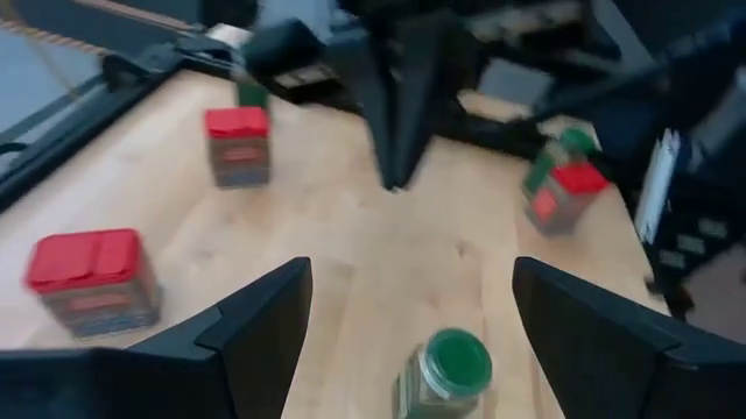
Dragging the green-lidded jar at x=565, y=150 to the left in the image: toward the centre or away from the centre? toward the centre
For the red box at x=89, y=275 to come early in a sideways sweep across the picture, which side should the sweep start on, left or right? left
In the camera image, which side of the green lid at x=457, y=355, left or right, is the one nearer the gripper? left
Measured horizontally, which side edge of the photo is a longer distance from the green-lidded jar: left or right? left
